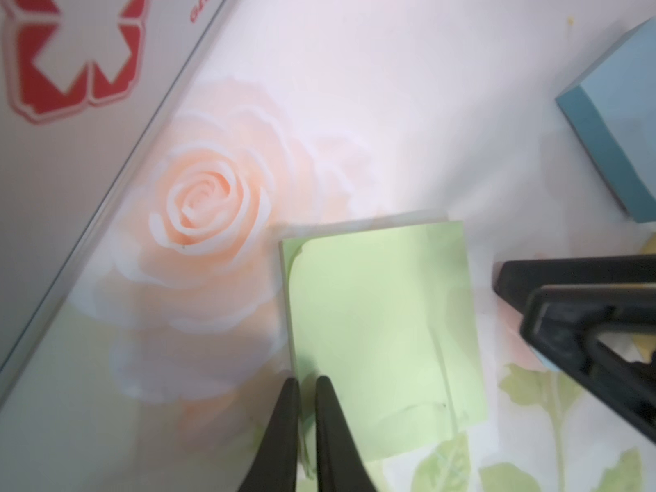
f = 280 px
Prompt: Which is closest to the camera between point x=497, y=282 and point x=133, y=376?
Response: Point x=133, y=376.

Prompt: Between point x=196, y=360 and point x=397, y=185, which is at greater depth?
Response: Point x=397, y=185.

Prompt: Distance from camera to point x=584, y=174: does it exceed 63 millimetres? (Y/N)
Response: Y.

